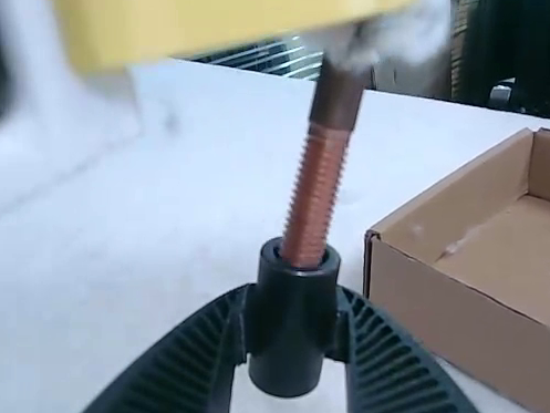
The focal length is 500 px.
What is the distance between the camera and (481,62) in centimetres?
144.0

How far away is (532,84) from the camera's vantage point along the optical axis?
671 mm

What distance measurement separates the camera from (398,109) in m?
0.45

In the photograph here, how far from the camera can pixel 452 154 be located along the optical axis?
1.170 ft

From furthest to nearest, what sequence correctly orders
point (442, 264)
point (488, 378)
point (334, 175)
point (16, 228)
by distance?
1. point (16, 228)
2. point (442, 264)
3. point (488, 378)
4. point (334, 175)

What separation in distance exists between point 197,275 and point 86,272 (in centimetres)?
5.7

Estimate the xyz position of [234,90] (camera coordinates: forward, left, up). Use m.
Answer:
(0.516, 0.041, 0.118)

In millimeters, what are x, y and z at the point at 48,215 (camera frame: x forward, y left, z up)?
(312, 136, -6)

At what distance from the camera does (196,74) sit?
57.2cm

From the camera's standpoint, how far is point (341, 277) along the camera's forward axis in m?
0.24

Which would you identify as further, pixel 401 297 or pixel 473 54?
pixel 473 54

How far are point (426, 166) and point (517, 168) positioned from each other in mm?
67

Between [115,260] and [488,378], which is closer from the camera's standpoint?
[488,378]

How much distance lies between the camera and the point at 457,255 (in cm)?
25.0

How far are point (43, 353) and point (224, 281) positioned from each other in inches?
3.19

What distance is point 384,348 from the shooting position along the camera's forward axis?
0.10 m

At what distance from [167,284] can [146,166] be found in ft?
0.47
